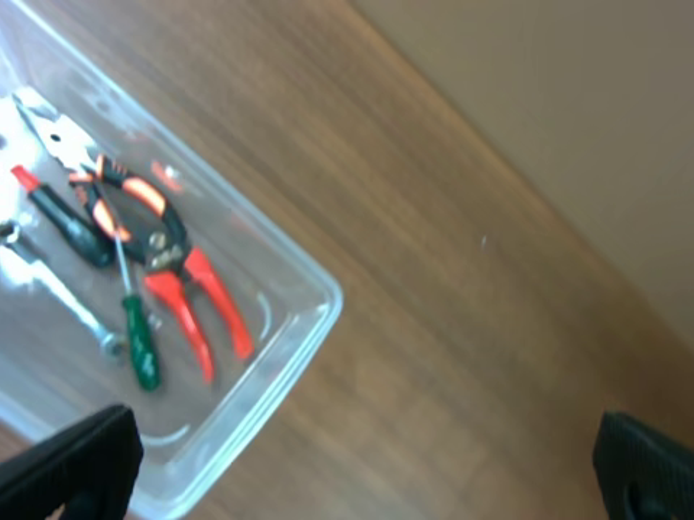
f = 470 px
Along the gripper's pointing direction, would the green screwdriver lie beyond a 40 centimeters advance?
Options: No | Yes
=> No
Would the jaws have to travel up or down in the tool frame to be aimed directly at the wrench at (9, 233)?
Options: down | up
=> down
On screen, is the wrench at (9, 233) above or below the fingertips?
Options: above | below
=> above
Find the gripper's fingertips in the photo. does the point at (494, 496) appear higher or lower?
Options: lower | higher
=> lower
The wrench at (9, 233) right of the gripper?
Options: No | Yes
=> No
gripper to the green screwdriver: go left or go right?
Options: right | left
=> left
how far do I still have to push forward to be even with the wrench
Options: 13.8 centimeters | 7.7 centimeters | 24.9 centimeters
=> 24.9 centimeters
